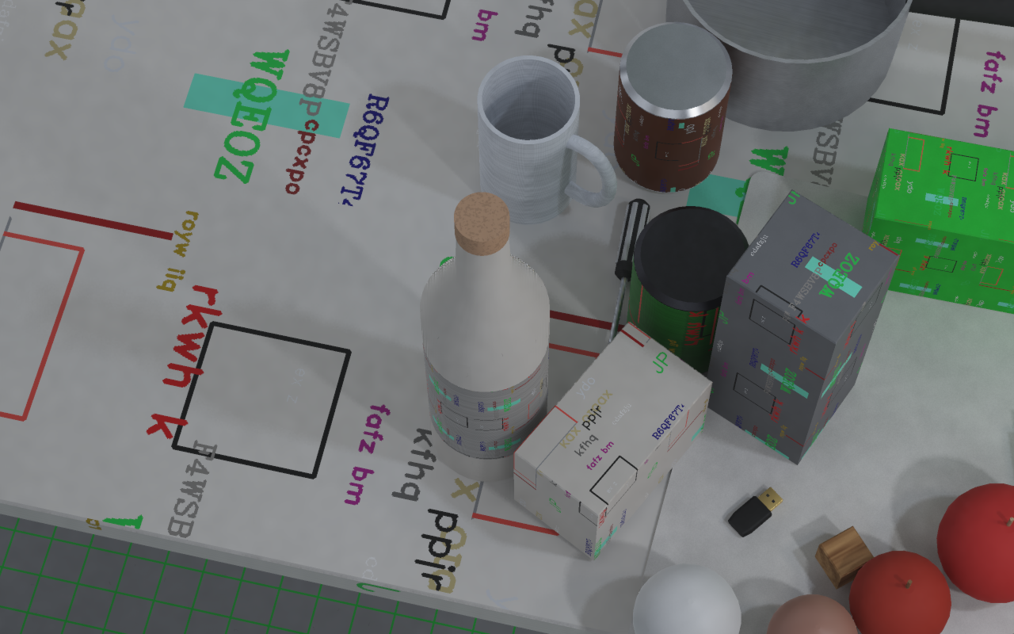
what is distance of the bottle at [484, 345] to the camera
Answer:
1.26m.
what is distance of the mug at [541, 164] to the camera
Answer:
1.44m.
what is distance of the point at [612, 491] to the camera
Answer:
1.34m.
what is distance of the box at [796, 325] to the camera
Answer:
1.27m.
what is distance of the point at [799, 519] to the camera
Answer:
1.42m.
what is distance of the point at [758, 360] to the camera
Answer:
1.35m.
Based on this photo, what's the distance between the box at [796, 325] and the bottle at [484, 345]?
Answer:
0.18m.
